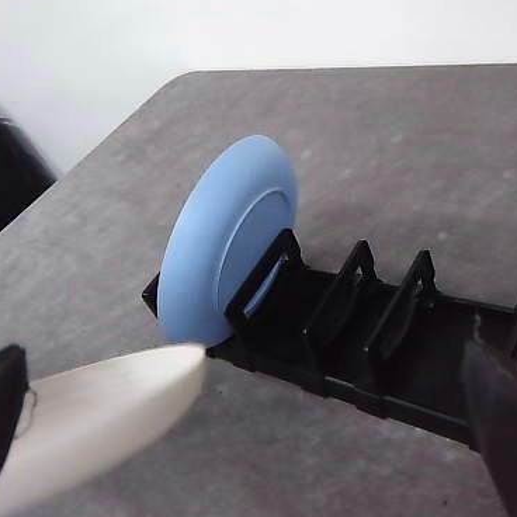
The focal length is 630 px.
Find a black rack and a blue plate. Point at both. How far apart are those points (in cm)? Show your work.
Black rack: at (350, 336), depth ~ 53.9 cm
Blue plate: at (240, 203), depth ~ 49.7 cm
Difference across the image ~ 14.6 cm
Depth difference = 53.9 - 49.7 = 4.2 cm
Distance = sqrt(difference across the image**2 + depth difference**2) = sqrt(14.6**2 + 4.2**2) = 15.2 cm
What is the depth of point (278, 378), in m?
0.555
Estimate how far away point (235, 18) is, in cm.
98.2
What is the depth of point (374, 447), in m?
0.473
